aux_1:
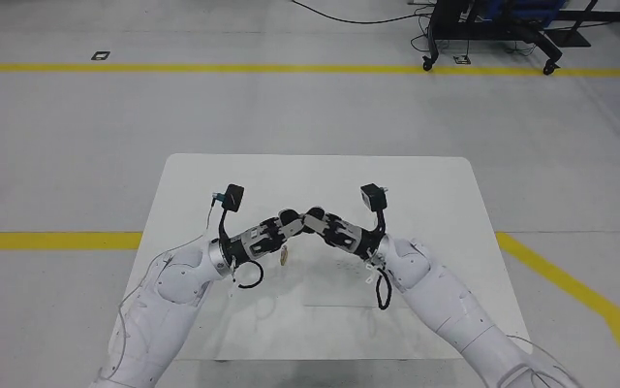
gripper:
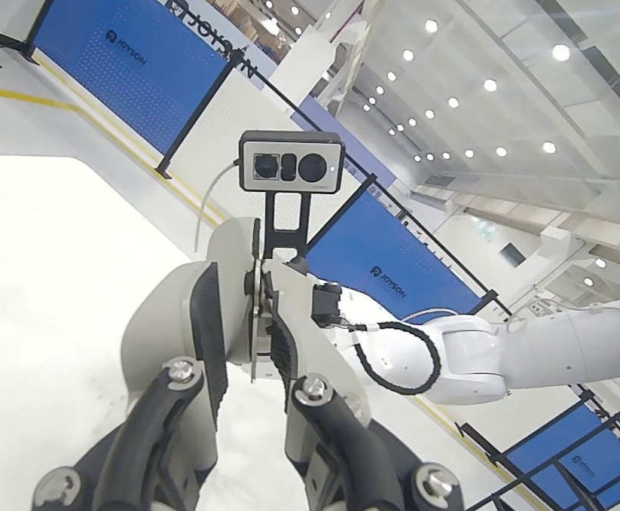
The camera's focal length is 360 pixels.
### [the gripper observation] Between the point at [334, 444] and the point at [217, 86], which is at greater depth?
the point at [217, 86]

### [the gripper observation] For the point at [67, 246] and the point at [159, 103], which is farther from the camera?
the point at [159, 103]

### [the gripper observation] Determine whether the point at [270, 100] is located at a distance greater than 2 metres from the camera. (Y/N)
Y

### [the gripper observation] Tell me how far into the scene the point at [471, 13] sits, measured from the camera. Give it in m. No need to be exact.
5.0 metres

